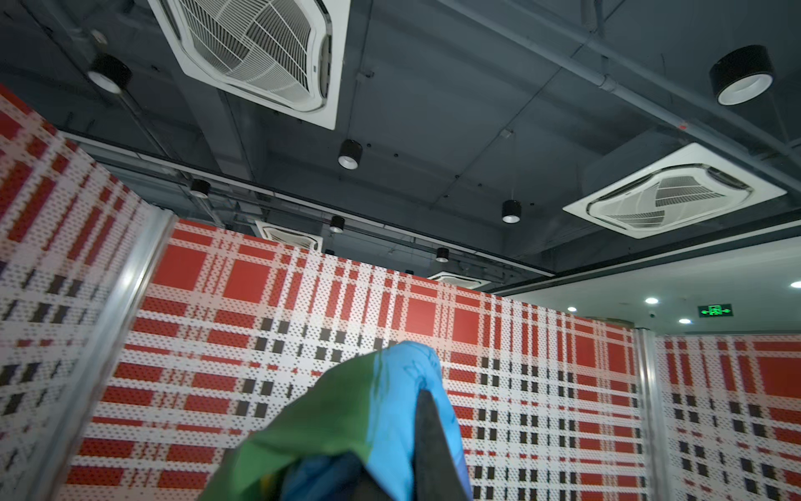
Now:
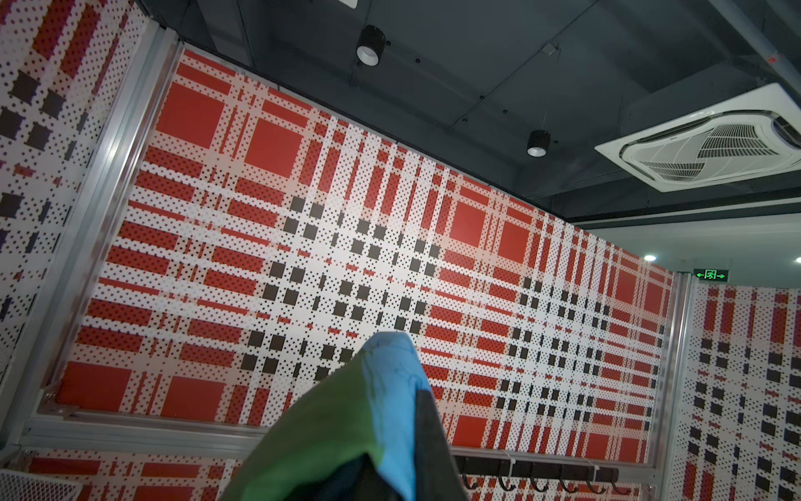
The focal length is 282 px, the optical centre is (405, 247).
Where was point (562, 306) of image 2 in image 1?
[524, 380]
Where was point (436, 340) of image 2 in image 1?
hidden
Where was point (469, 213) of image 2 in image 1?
[421, 307]
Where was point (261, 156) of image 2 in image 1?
[236, 289]
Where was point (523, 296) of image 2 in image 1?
[483, 375]
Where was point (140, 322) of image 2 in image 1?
[124, 455]
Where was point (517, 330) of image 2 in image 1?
[482, 410]
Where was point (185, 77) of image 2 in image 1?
[178, 238]
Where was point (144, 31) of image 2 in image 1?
[148, 214]
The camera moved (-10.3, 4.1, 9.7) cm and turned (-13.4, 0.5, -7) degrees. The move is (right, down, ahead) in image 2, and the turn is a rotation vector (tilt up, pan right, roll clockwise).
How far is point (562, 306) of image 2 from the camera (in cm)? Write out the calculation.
Match in image 1: (524, 380)
Lens distortion: small, but non-square pixels can throw off triangulation
Depth by eye ≈ 63.1 cm
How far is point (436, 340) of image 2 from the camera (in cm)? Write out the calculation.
Match in image 1: hidden, so can't triangulate
Depth by eye ≈ 53.0 cm
